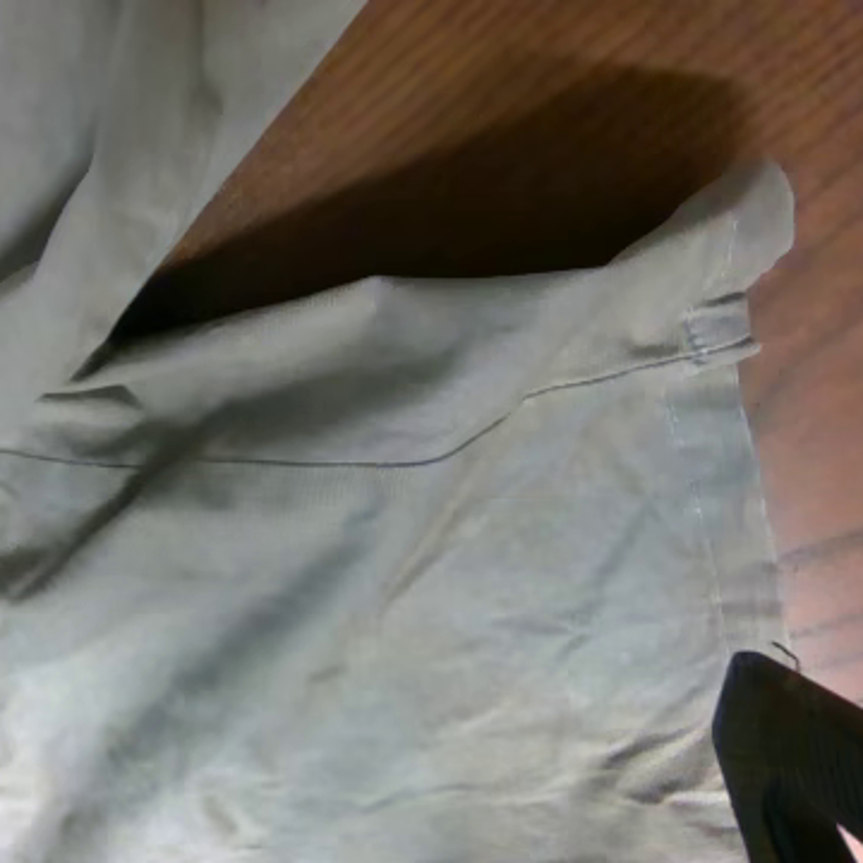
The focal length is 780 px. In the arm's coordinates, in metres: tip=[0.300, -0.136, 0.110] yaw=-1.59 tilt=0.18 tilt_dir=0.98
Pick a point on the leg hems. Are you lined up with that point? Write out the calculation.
Leg hems: pixel (722, 480)
Where the gripper would land: (399, 420)
Offset right in the image ≈ 0.083 m
Offset up in the image ≈ -0.012 m
Image right, in the arm's axes = (cos(yaw), sin(yaw)) = (cos(-1.59), sin(-1.59)) = (-0.019, -1.000)
Image up, in the arm's axes = (-sin(yaw), cos(yaw)) = (1.000, -0.019)
Move = offset right × image right + offset up × image up = 0.083 × (-0.019, -1.000) + (-0.012) × (1.000, -0.019) = (-0.014, -0.083) m
Target = tip + move = (0.300, -0.136) + (-0.014, -0.083) = (0.286, -0.219) m
Length of the move = √((-0.014)² + (-0.083)²) = 0.084 m
Lined up (within 0.02 m)? 0.084 ≥ 0.02, so no
